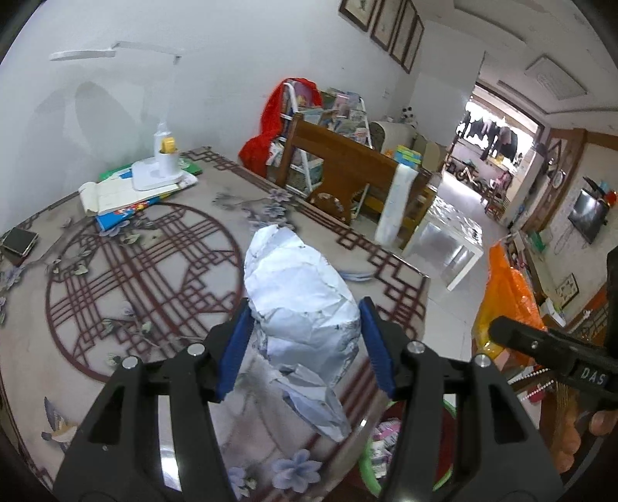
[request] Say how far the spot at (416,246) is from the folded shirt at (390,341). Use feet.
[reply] not visible
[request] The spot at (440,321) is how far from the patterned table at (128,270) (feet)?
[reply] 5.6 ft
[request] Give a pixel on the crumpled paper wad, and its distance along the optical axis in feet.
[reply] (299,305), 0.3 ft
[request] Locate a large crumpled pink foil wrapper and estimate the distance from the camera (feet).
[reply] large crumpled pink foil wrapper not visible
